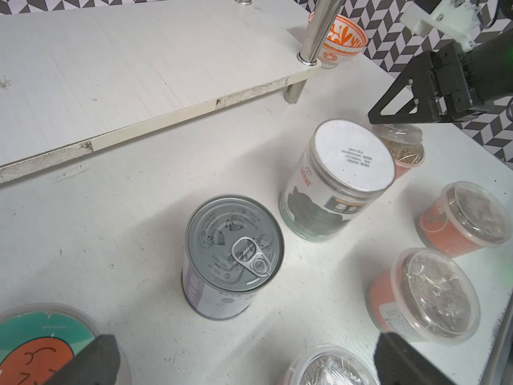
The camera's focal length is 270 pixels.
(1) How far is the fingertip position from the picture-lidded jar at pixel [21, 359]?
A: 30 cm B: 19 cm C: 12 cm D: 48 cm
Solution: C: 12 cm
(2) how far do I still have to push forward to be even with the silver can at pixel [232, 258]
A: 19 cm B: 9 cm
Solution: B: 9 cm
